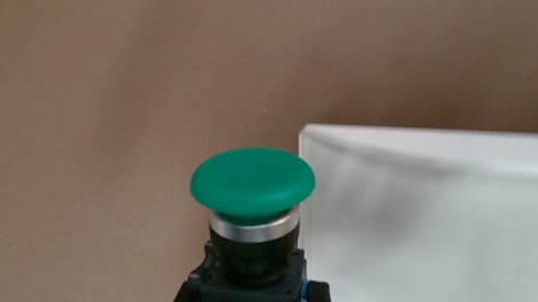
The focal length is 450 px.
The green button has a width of four centimetres.
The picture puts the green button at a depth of thirteen centimetres.
